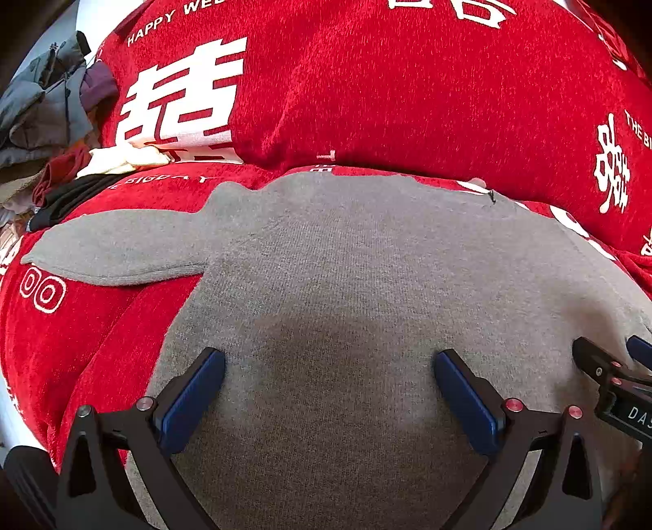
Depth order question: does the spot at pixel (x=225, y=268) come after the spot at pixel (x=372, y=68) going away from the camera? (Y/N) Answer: N
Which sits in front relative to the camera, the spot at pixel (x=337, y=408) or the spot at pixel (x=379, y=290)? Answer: the spot at pixel (x=337, y=408)
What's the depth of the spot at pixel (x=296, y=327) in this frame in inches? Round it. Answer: 5 inches
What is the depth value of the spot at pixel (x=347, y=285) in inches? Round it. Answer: 5 inches
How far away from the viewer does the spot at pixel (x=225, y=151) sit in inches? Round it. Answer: 16 inches
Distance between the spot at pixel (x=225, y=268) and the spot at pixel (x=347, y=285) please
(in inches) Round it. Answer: 3 inches
